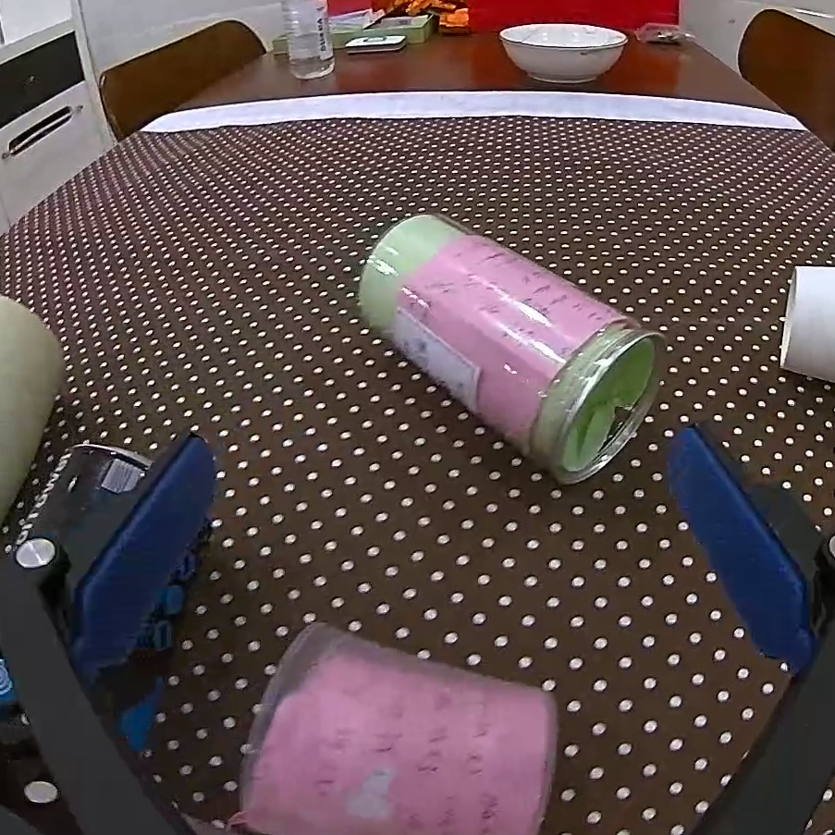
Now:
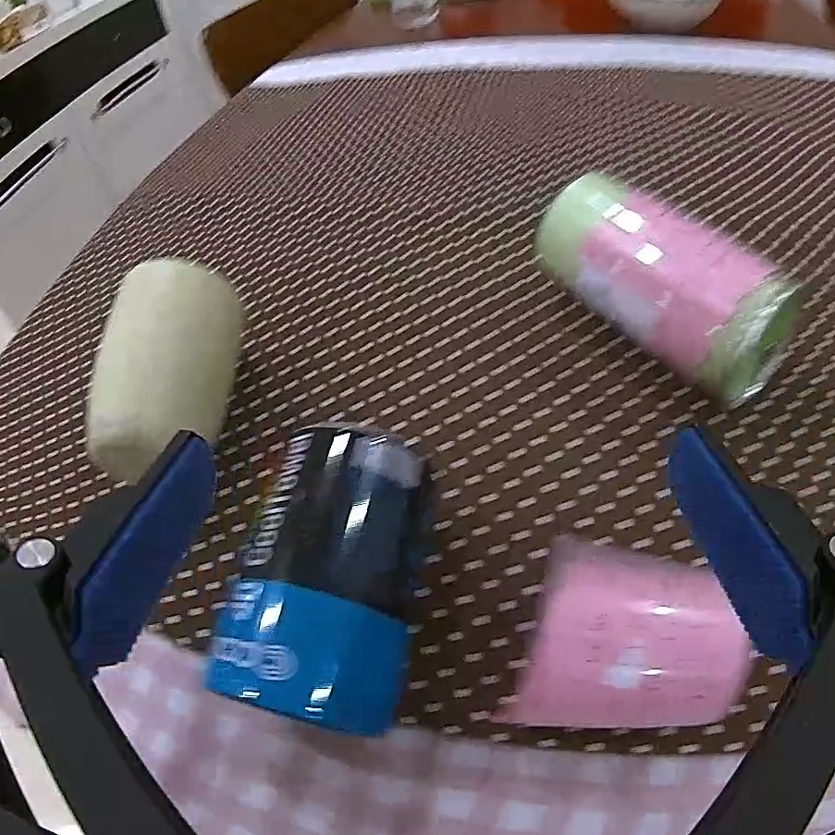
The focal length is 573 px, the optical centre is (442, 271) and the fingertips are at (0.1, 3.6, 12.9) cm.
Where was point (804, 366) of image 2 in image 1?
[675, 428]
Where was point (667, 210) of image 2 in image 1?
[504, 254]
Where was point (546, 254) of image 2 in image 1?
[367, 304]
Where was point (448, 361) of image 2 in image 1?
[260, 418]
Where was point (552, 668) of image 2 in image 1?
[279, 787]
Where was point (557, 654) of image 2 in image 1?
[283, 772]
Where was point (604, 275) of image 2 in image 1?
[422, 326]
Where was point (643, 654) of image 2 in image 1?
[396, 781]
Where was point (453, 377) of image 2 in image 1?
[261, 437]
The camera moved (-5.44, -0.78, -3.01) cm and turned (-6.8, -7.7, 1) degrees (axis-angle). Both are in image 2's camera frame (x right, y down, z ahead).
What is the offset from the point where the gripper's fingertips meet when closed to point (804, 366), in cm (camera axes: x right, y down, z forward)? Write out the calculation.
Same point in image 1: (675, 428)
Lens distortion: too large to triangulate
Estimated depth ≈ 25.8 cm
Right of the camera ≈ 19.3 cm
Down from the camera ≈ 5.1 cm
Offset = (right, down, depth) − fingertips = (19.3, 5.1, 25.8) − (0.1, 3.6, 12.9) = (19.2, 1.5, 12.9) cm
Is that point where the fingertips would close? no
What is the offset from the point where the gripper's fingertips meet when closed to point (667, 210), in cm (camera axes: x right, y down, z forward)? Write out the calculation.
Same point in image 1: (504, 254)
Lens distortion: too large to triangulate
Estimated depth ≈ 27.1 cm
Right of the camera ≈ 11.3 cm
Down from the camera ≈ -3.1 cm
Offset = (right, down, depth) − fingertips = (11.3, -3.1, 27.1) − (0.1, 3.6, 12.9) = (11.2, -6.7, 14.2) cm
Is that point where the fingertips would close? no
